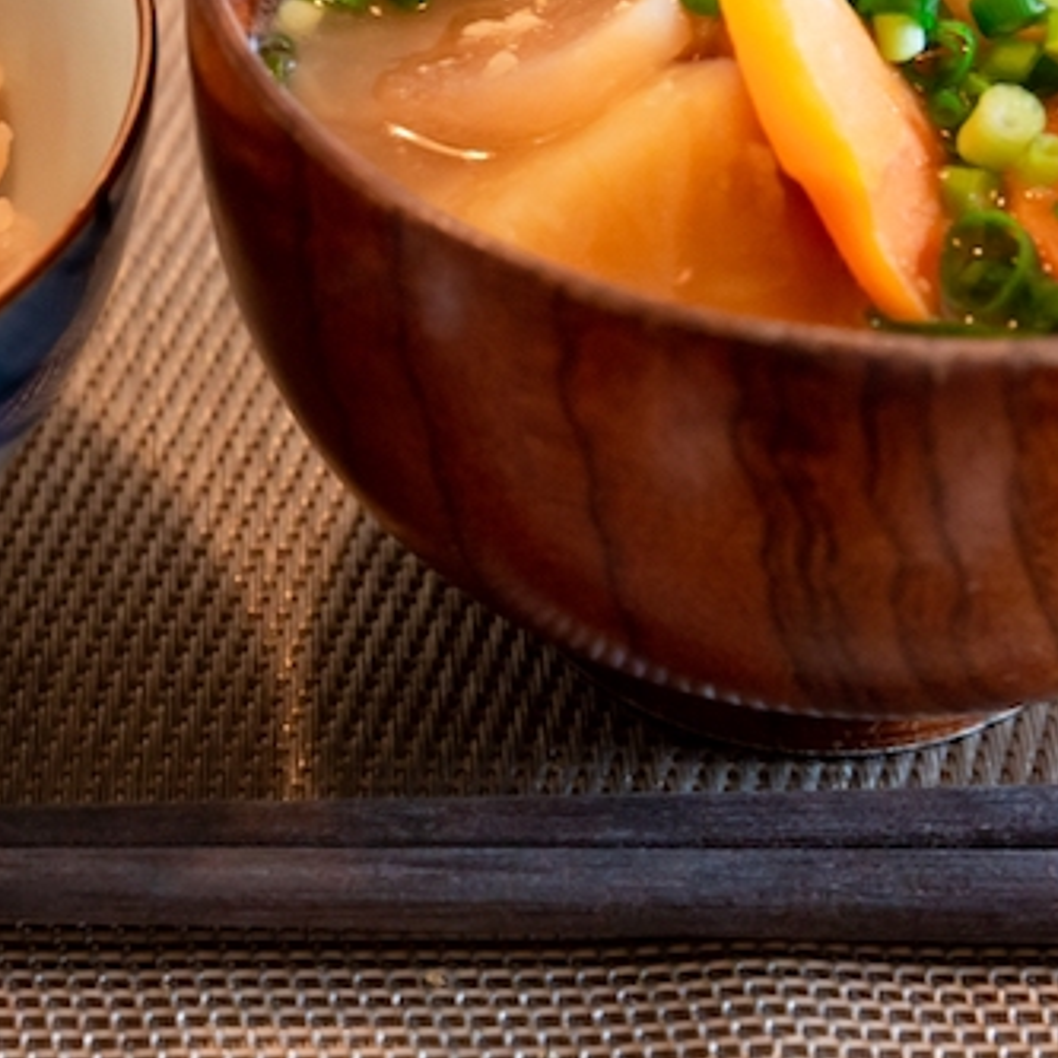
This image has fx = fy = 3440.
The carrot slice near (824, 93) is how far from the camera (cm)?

Roughly 27.3 cm

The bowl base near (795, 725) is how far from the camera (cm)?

Roughly 29.2 cm

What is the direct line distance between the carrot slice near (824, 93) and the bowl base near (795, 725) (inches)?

Roughly 2.2 in

